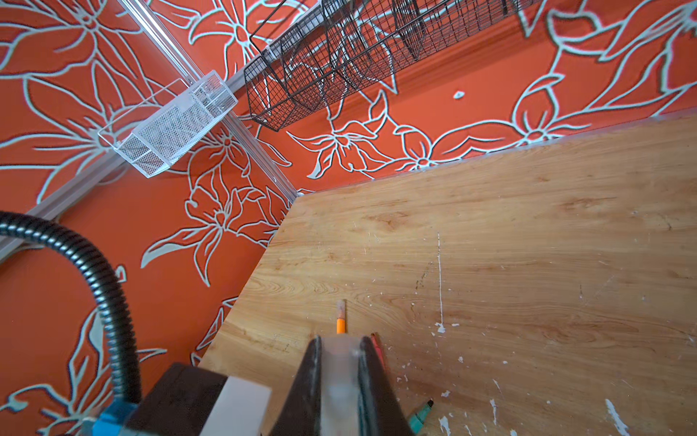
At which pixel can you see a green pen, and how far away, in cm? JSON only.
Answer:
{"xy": [420, 412], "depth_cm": 30.4}

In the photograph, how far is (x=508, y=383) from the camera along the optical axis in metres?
0.28

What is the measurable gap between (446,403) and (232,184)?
0.74 metres

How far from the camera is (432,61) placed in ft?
1.58

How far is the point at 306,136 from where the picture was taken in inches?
29.04

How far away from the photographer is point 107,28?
57.1 centimetres

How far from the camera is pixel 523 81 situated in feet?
1.48

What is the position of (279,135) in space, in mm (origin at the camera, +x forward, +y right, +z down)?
(776, -194, -224)

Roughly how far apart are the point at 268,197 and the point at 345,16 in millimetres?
580

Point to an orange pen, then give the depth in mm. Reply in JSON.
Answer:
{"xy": [340, 320], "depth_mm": 452}

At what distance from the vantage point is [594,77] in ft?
1.35

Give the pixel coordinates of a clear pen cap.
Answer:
[339, 378]

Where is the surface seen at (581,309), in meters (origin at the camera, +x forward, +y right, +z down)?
(0.293, 0.290, 0.111)

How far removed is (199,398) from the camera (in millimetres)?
95

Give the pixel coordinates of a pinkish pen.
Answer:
(377,351)

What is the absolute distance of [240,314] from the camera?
64.1 centimetres

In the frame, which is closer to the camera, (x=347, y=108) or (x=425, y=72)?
(x=425, y=72)

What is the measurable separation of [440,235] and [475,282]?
11.1cm

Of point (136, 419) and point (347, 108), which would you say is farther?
point (347, 108)

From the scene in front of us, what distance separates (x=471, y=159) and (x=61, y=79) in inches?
35.15

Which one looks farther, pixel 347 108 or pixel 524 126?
pixel 347 108
